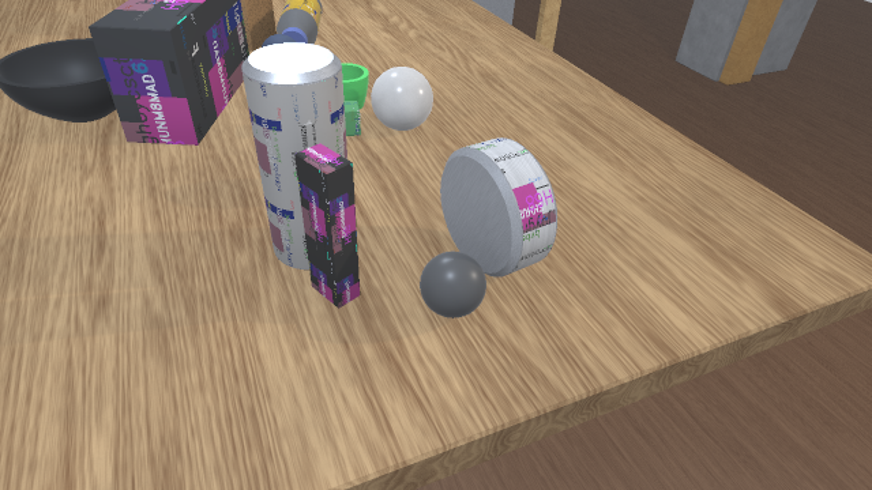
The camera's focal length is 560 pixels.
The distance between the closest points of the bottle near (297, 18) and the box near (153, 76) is 1.4 inches.
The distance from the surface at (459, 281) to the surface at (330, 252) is 3.0 inches.
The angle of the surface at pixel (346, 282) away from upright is 0°.
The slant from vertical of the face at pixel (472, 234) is 0°.
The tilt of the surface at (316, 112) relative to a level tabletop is 90°.
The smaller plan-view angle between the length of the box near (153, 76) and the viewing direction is 1°.
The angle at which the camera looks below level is 39°.
